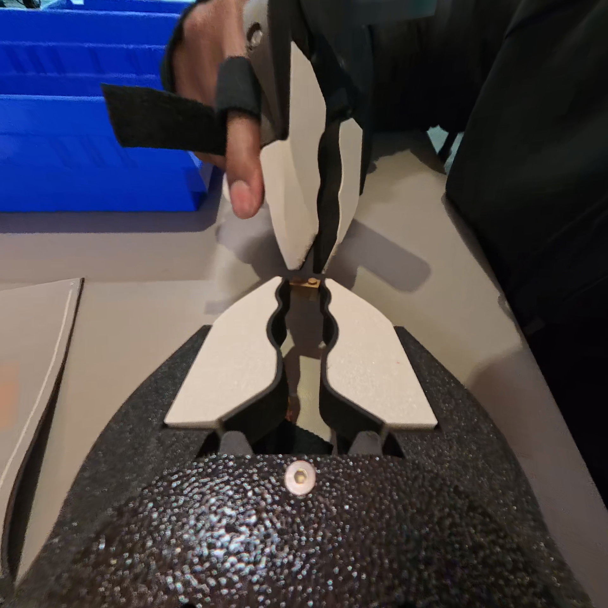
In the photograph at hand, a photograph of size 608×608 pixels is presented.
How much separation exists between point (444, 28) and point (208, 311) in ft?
1.174

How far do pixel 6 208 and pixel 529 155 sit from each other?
0.451 metres

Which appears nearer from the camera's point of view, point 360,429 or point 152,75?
point 360,429

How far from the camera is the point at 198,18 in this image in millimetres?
121

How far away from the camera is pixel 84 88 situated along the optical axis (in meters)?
0.310

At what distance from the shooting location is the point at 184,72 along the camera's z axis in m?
0.142

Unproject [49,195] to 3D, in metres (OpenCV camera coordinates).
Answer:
(-0.225, -0.096, 0.226)

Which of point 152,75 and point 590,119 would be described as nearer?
point 590,119

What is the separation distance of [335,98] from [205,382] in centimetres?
16.0

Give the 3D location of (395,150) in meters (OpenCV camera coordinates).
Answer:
(0.122, -0.206, 0.343)

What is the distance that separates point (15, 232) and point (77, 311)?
0.129 meters

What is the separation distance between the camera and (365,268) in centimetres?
23.4

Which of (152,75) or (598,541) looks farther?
(152,75)

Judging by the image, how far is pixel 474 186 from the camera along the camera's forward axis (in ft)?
0.811

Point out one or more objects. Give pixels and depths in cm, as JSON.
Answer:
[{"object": "blue bins", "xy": [82, 148], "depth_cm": 19.1}, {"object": "flat sheet", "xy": [33, 328], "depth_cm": 19.1}, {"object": "counter", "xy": [131, 328], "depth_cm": 19.6}, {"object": "black strap", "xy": [164, 121], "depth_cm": 11.6}]

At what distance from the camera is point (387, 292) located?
0.221 meters

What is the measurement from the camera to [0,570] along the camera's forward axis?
120 millimetres

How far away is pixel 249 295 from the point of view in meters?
0.110
